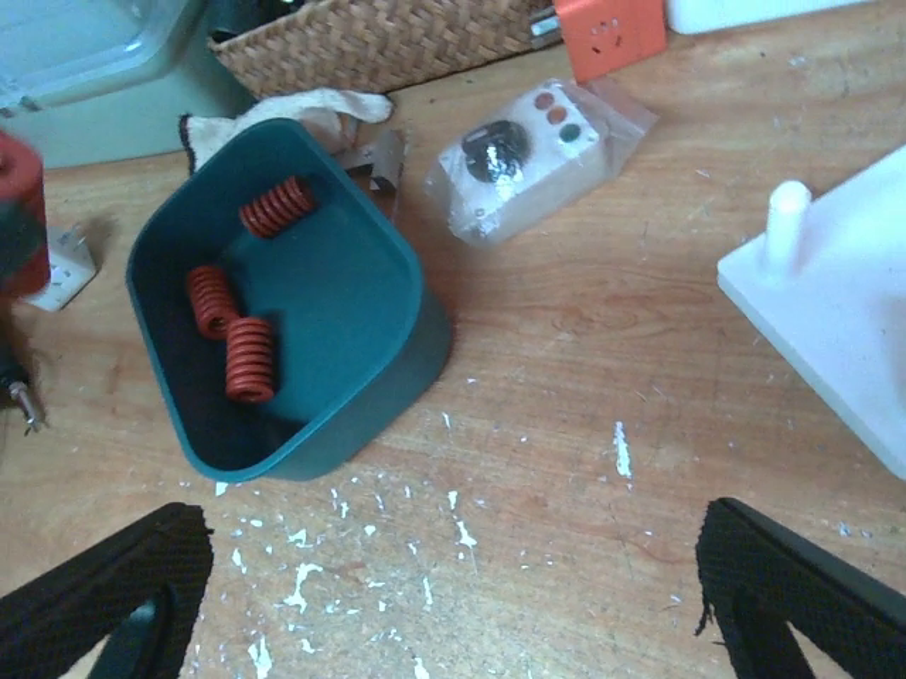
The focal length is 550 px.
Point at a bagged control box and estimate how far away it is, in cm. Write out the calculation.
Pixel: (531, 149)
Endpoints: (442, 210), (630, 99)
Apparent size = sqrt((630 - 442)^2 + (210 - 99)^2) = 218 px
Physical size: about 13.4 cm
Depth = focal length * physical size / apparent size = 550 * 13.4 / 218 = 33.8 cm
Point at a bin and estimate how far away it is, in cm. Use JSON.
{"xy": [354, 340], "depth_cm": 35.6}
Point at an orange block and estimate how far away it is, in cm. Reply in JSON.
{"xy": [609, 31], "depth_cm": 33.3}
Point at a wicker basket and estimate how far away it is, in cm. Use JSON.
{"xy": [382, 43], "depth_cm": 39.3}
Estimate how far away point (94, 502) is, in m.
0.40
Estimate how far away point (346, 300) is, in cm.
37.2
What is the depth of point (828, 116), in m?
0.29
